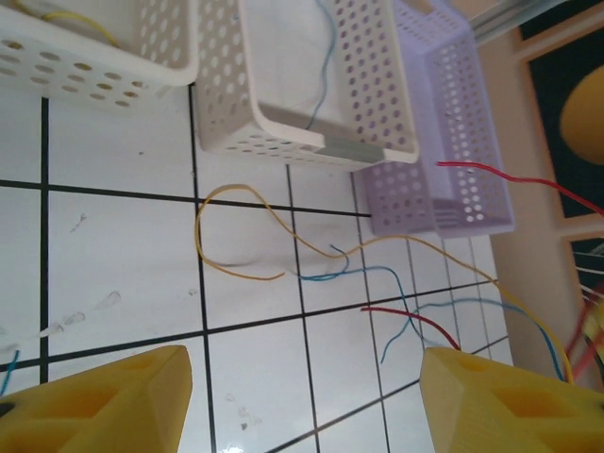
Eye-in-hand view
1. Are the camera and point (393, 87) separated by more than 500 mm? (Y/N)
N
2. Of the two, point (578, 405) and point (303, 377), which one is farther back?
point (303, 377)
3. I'd like the distance from the camera to point (432, 373).
87 mm
4. How much extra depth does point (305, 412) have over point (123, 24)?
54 mm
5. At what distance from the camera does point (108, 374) appear?
75 mm
